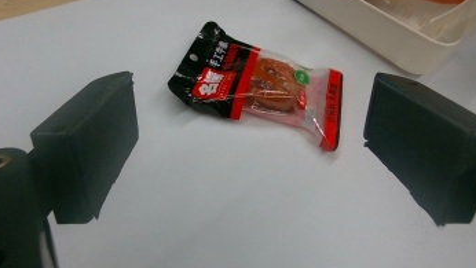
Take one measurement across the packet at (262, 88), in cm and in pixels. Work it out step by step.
Actual size ~ 15.2 cm
Endpoints: (183, 57), (338, 119)
Apparent size = sqrt((338 - 183)**2 + (119 - 57)**2) = 167 px
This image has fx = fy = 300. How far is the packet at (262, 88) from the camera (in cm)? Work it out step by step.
Depth = focal length * actual size / apparent size = 300 * 15.2 / 167 = 27.3 cm
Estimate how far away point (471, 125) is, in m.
0.068
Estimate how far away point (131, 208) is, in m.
0.199
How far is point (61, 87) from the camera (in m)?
0.258
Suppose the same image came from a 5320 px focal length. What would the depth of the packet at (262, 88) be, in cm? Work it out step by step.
Depth = focal length * actual size / apparent size = 5320 * 15.2 / 167 = 484.2 cm
